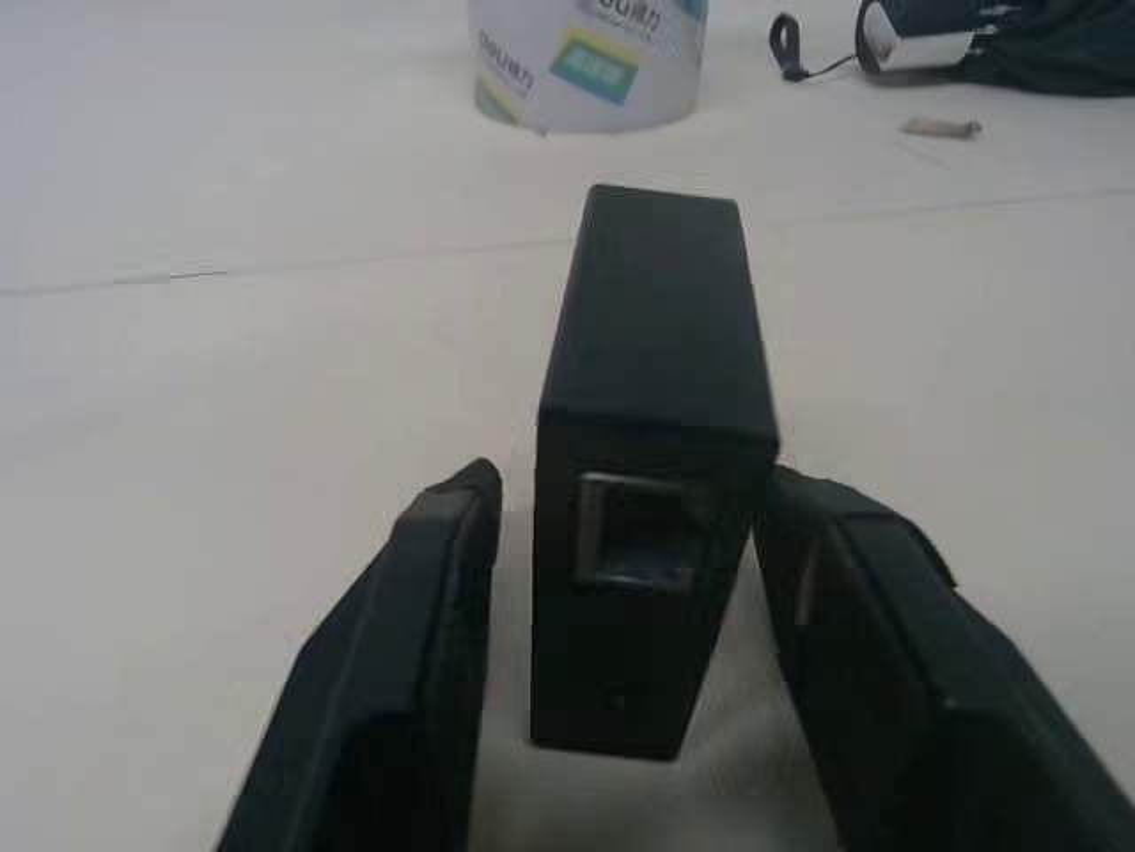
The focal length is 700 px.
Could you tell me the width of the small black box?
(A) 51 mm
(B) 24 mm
(B) 24 mm
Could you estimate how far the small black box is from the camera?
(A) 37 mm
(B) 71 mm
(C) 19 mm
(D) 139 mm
(B) 71 mm
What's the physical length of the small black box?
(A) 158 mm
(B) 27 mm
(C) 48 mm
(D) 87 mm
(D) 87 mm
